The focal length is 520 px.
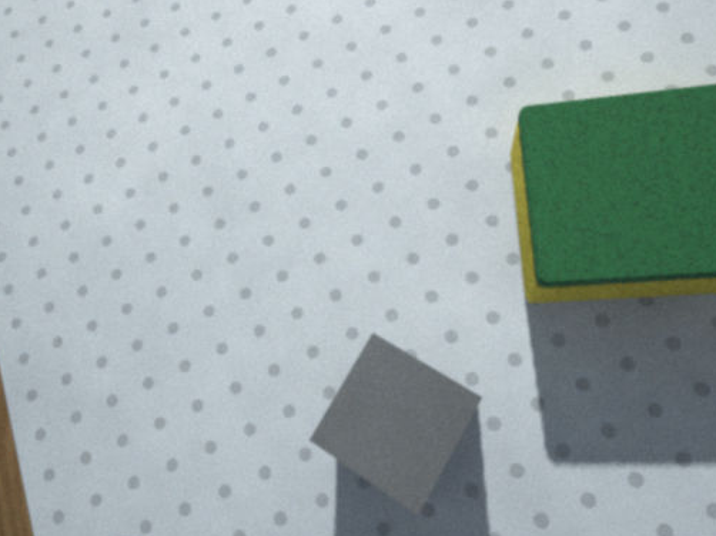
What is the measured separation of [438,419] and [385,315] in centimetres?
5.8

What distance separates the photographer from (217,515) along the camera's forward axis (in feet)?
0.643

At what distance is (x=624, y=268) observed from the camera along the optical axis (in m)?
0.158

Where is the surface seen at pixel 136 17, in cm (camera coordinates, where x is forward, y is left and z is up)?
(26.4, 11.3, 12.7)

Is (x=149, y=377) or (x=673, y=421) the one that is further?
(x=149, y=377)

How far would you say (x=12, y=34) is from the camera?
0.277 meters

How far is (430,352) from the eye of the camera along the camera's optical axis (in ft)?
0.644

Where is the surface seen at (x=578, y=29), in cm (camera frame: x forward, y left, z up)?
(21.8, -9.3, 10.0)

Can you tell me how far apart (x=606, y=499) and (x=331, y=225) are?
0.463 ft

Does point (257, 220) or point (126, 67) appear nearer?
point (257, 220)

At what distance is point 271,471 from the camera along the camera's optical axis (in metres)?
0.196

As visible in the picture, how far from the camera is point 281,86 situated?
238 millimetres

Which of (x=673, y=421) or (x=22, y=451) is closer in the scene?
(x=673, y=421)

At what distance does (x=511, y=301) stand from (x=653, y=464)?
0.233 ft

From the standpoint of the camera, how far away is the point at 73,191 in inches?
9.64

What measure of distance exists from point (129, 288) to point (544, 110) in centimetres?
18.2

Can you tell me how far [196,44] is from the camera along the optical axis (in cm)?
25.3

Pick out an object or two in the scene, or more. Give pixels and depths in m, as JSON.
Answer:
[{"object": "sponge", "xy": [622, 196], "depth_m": 0.164}, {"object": "cube", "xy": [395, 421], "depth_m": 0.156}]
